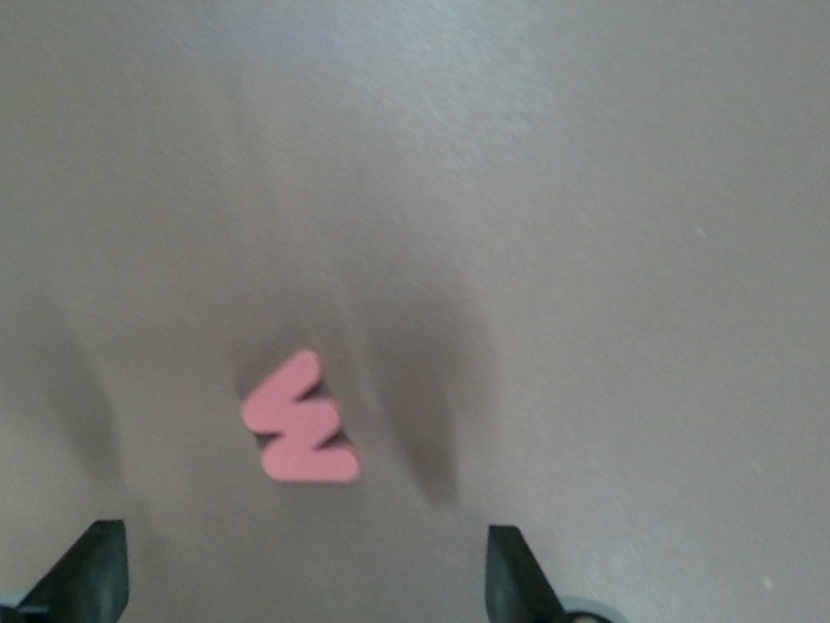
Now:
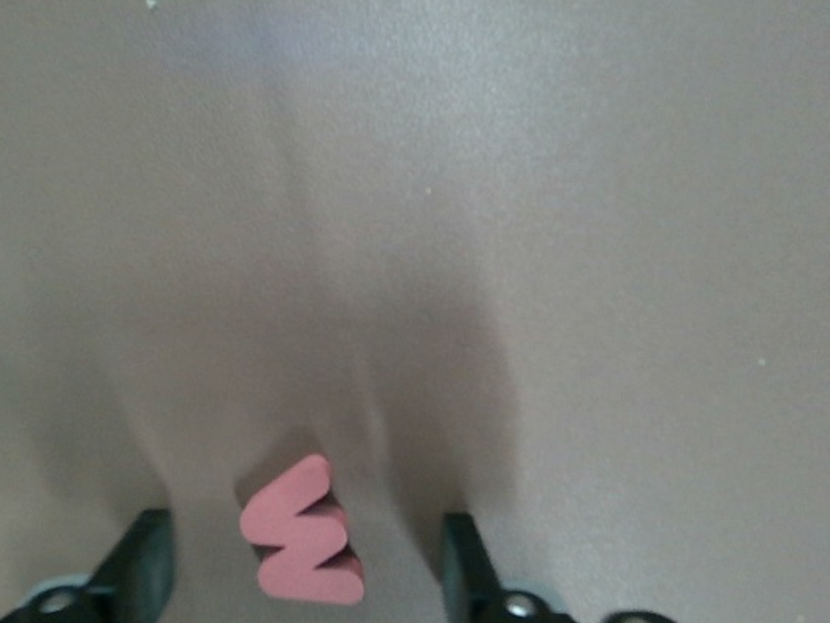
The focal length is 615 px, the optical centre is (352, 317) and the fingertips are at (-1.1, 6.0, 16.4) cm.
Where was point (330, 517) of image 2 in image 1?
[324, 403]
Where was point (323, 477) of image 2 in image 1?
[315, 368]
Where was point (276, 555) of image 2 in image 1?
[277, 441]
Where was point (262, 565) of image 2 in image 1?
[265, 451]
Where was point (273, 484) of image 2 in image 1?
[269, 379]
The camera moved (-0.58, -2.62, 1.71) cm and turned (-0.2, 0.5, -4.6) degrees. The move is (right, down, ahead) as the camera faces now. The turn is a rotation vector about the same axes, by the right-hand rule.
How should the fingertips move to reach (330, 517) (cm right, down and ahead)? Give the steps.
In image 1: (324, 403)
Lens distortion: small
With the camera's turn undone = (324, 403) rotated by (0.2, -0.5, 4.6) degrees = (312, 398)
Disparity in y = 398 - 517 = -119 px
Pixels from centre = 398 - 317 = 81 px
Depth = (focal length × move down - pixels from centre × move ahead) / disparity = (615 × (-2.62) - 81 × 1.71) / (-119) = (-1611.3 - 138.51) / (-119) = -1749.81 / (-119) = 14.7 cm
Right of the camera = (x - centre x) × depth / focal length = (330 - 352) × 14.7 / 615 = -0.5 cm
Down from the camera = (y - centre y) × depth / focal length = (517 - 317) × 14.7 / 615 = 4.8 cm
From the fingertips = (right, down, depth) - fingertips = (-0.5, 4.8, 14.7) - (-1.1, 6.0, 16.4) = (0.6, -1.2, -1.7) cm
If I closed now, would that point be between the fingertips? maybe
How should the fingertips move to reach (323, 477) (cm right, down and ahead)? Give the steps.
In image 1: (315, 368)
Lens distortion: small
With the camera's turn undone = (315, 368) rotated by (0.2, -0.5, 4.6) degrees = (306, 363)
Disparity in y = 363 - 477 = -114 px
Pixels from centre = 363 - 317 = 46 px
Depth = (focal length × move down - pixels from centre × move ahead) / disparity = (615 × (-2.62) - 46 × 1.71) / (-114) = (-1611.3 - 78.66) / (-114) = -1689.96 / (-114) = 14.8 cm
Right of the camera = (x - centre x) × depth / focal length = (323 - 352) × 14.8 / 615 = -0.7 cm
Down from the camera = (y - centre y) × depth / focal length = (477 - 317) × 14.8 / 615 = 3.9 cm
From the fingertips = (right, down, depth) - fingertips = (-0.7, 3.9, 14.8) - (-1.1, 6.0, 16.4) = (0.4, -2.1, -1.6) cm
If I closed now, would that point be between the fingertips? no
